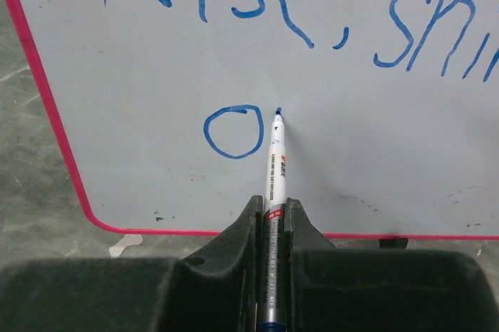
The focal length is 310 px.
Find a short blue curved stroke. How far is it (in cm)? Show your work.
Position in the image: (240, 109)
Opposite edges: (203, 132), (263, 132)
Apparent span = 263 − 203 = 60 px
Physical span ≈ 3.8 cm
Depth = focal length × physical span ÷ apparent span = 310 × 3.8 ÷ 60 = 19.6 cm
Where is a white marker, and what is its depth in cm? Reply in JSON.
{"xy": [271, 308], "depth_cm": 9.8}
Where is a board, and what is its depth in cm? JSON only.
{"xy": [426, 90], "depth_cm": 19.3}
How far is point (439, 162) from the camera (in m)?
0.239
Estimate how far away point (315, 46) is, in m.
0.168
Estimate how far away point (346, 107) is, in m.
0.196
